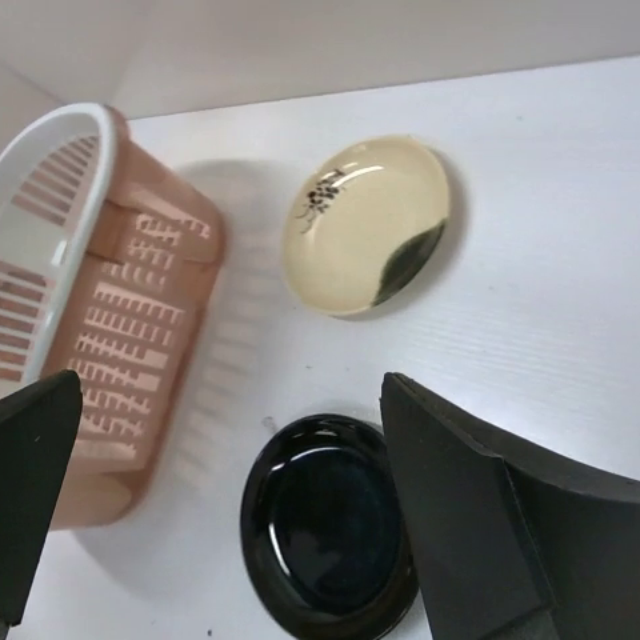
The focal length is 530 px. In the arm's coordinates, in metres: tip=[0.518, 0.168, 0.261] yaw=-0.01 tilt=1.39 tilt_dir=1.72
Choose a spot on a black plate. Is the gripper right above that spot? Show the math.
Black plate: at (327, 556)
Where the gripper would land: (498, 481)
Error right in the picture ~ -0.119 m
Error up in the picture ~ -0.039 m
Picture right, in the arm's axes = (cos(yaw), sin(yaw)) = (cos(-0.01), sin(-0.01)) = (1.000, -0.010)
Picture up, in the arm's axes = (-sin(yaw), cos(yaw)) = (0.010, 1.000)
Move = error right * picture right + error up * picture up = -0.119 * (1.000, -0.010) + (-0.039) * (0.010, 1.000) = (-0.119, -0.038) m
Goal = tip + move = (0.518, 0.168) + (-0.119, -0.038) = (0.399, 0.130) m
Distance to move = sqrt((-0.119)**2 + (-0.038)**2) = 0.125 m
Lined up (within 0.02 m)? 0.125 >= 0.02, so no
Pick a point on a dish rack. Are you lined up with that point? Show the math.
Dish rack: at (91, 270)
Where the gripper would land: (498, 481)
Error right in the picture ~ -0.225 m
Error up in the picture ~ 0.161 m
Picture right, in the arm's axes = (cos(yaw), sin(yaw)) = (cos(-0.01), sin(-0.01)) = (1.000, -0.010)
Picture up, in the arm's axes = (-sin(yaw), cos(yaw)) = (0.010, 1.000)
Move = error right * picture right + error up * picture up = -0.225 * (1.000, -0.010) + 0.161 * (0.010, 1.000) = (-0.223, 0.163) m
Goal = tip + move = (0.518, 0.168) + (-0.223, 0.163) = (0.295, 0.331) m
Distance to move = sqrt((-0.223)**2 + 0.163**2) = 0.276 m
Lined up (within 0.02 m)? 0.276 >= 0.02, so no
